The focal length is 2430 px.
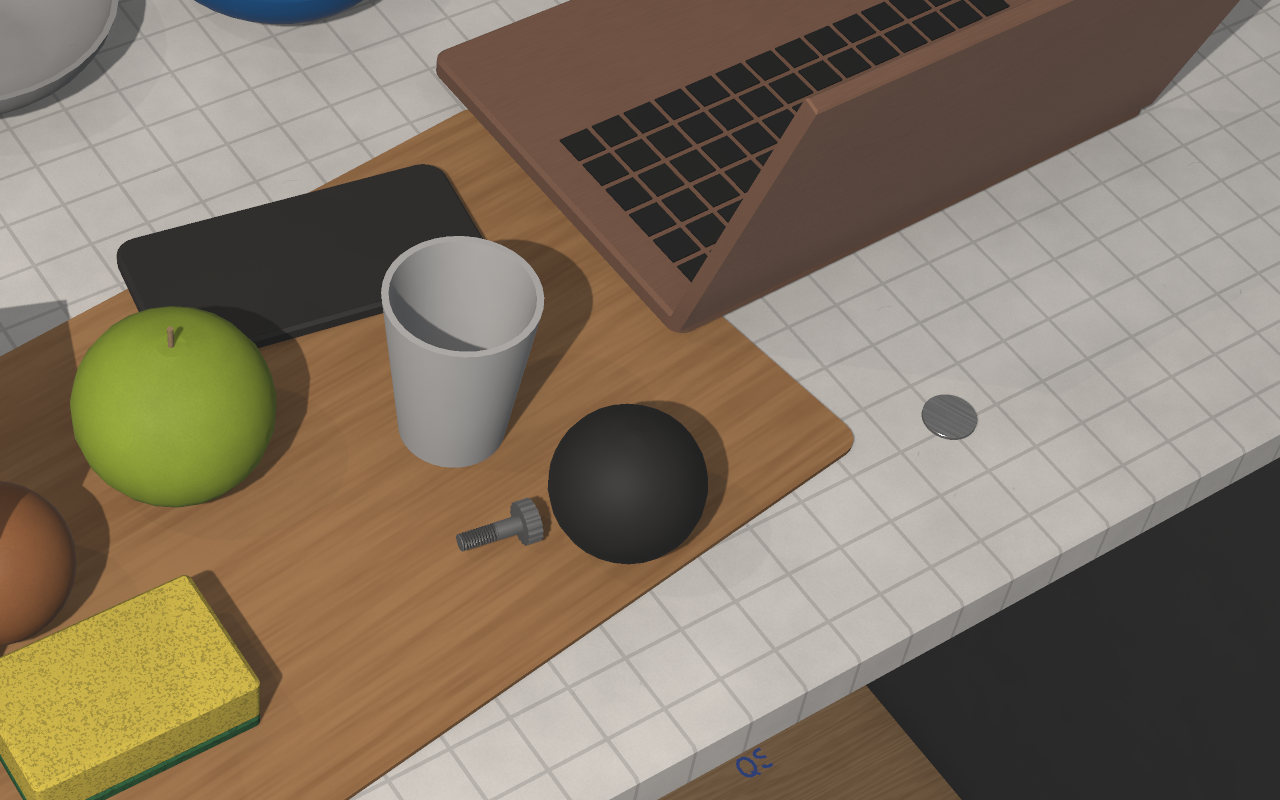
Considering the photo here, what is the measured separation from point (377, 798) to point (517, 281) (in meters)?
0.224

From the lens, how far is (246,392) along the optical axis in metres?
0.979

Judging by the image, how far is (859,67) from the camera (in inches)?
48.14

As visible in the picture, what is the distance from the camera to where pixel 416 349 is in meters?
0.981

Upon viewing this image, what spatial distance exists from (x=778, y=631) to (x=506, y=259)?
0.193 metres

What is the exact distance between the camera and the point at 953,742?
199.2 centimetres

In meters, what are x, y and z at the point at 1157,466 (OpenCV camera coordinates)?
(0.234, 0.030, 1.097)

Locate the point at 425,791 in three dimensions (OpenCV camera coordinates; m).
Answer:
(-0.084, 0.153, 0.948)

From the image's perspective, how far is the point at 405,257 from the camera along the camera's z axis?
100.7cm

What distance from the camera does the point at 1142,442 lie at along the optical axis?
1.105 meters

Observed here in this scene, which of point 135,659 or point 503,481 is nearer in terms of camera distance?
point 135,659

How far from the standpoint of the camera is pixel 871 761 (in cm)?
203.2

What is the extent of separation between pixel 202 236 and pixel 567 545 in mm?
230

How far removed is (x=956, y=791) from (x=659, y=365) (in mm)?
1015

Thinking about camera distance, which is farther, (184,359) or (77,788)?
(184,359)

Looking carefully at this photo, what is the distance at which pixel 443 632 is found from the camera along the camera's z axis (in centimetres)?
99.3

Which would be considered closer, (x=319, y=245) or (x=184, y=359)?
(x=184, y=359)
